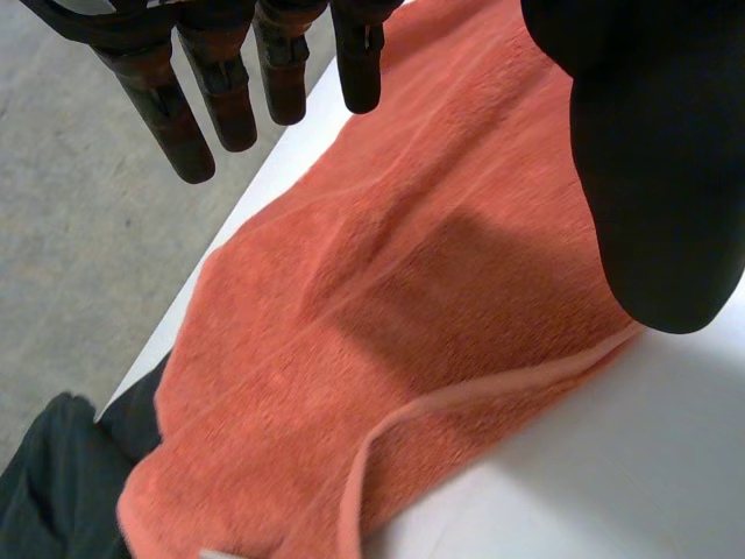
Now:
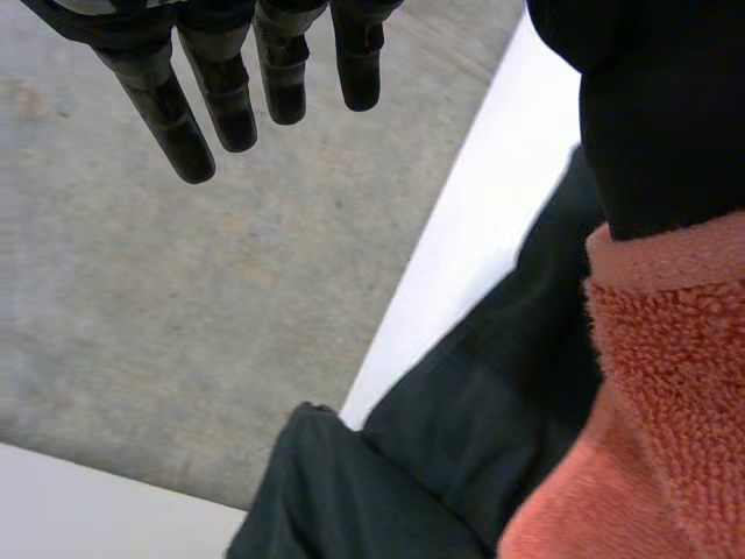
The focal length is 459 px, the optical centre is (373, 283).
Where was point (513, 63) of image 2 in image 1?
[292, 134]
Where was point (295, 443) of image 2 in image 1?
[46, 425]
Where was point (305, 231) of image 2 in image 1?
[92, 241]
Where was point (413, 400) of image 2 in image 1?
[140, 397]
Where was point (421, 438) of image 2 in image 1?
[137, 424]
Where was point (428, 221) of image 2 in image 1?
[209, 246]
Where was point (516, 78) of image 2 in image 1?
[290, 148]
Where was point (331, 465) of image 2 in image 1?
[66, 442]
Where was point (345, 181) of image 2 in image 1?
[136, 203]
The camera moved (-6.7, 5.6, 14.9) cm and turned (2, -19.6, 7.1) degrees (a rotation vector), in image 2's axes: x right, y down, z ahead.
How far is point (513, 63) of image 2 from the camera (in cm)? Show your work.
Same point in image 1: (292, 134)
Lens distortion: small
Without the rotation = (292, 134) rotated by (-2, 19.6, -7.1) degrees = (434, 154)
Disparity in y = 154 - 63 = 91 px
Pixels from centre = 154 - 283 = -129 px
Depth = (focal length · move down - pixels from centre · move ahead) / disparity = (459 · 5.6 - (-129) · 14.9) / 91 = (2570.4 - (-1922.1)) / 91 = 4492.5 / 91 = 49.4 cm
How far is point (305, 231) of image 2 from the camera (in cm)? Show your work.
Same point in image 1: (92, 241)
Lens distortion: small
Without the rotation = (92, 241) rotated by (-2, 19.6, -7.1) degrees = (275, 283)
Disparity in y = 283 - 231 = 52 px
Pixels from centre = 283 - 283 = 0 px
Depth = (focal length · move down - pixels from centre · move ahead) / disparity = (459 · 5.6 - 0 · 14.9) / 52 = (2570.4 - 0) / 52 = 2570.4 / 52 = 49.4 cm
